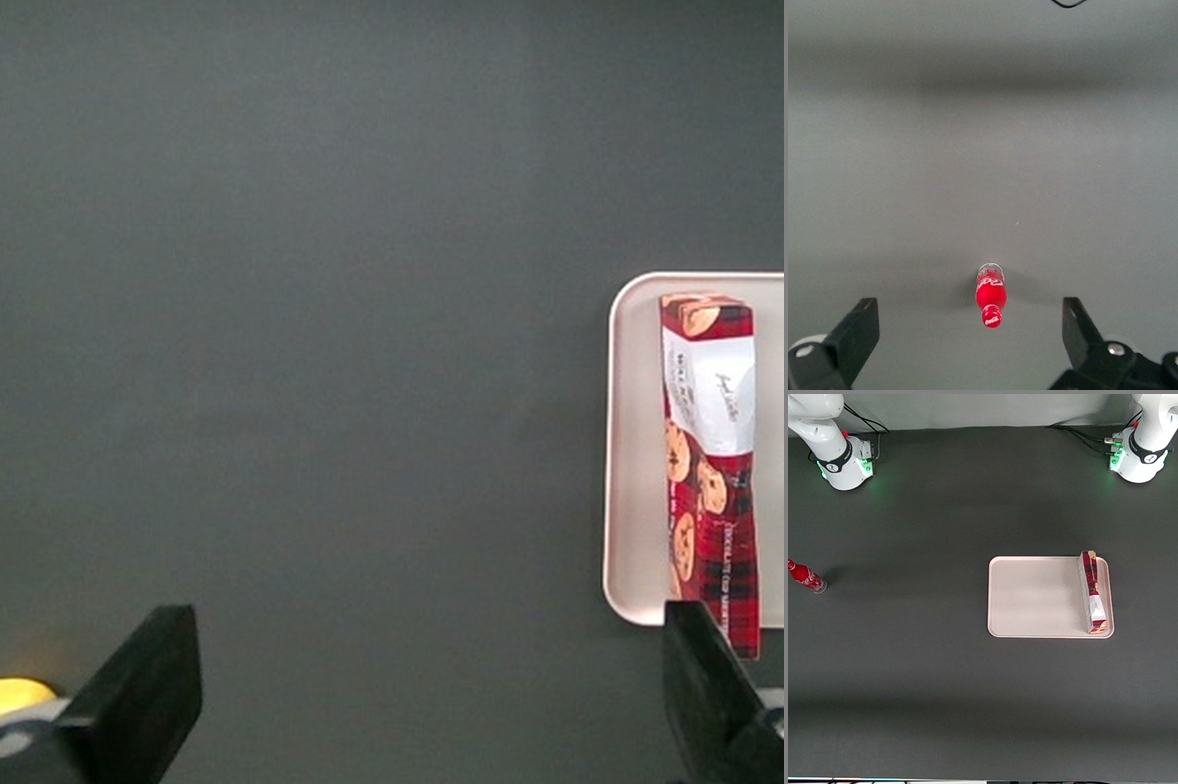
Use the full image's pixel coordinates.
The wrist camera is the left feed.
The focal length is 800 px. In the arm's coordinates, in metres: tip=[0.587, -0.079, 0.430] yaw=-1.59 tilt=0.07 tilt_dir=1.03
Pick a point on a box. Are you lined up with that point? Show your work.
Box: pixel (714, 466)
Going straight down, the gripper lands at: (498, 346)
Gap right in the image ≈ 0.137 m
Gap up in the image ≈ -0.063 m
Image right, in the arm's axes = (cos(yaw), sin(yaw)) = (cos(-1.59), sin(-1.59)) = (-0.019, -1.000)
Image up, in the arm's axes = (-sin(yaw), cos(yaw)) = (1.000, -0.019)
Move = gap right * image right + gap up * image up = 0.137 * (-0.019, -1.000) + (-0.063) * (1.000, -0.019) = (-0.066, -0.136) m
Target = tip + move = (0.587, -0.079) + (-0.066, -0.136) = (0.521, -0.215) m
Distance to move = sqrt((-0.066)^2 + (-0.136)^2) = 0.151 m
Lined up (within 0.02 m)? 0.151 >= 0.02, so no
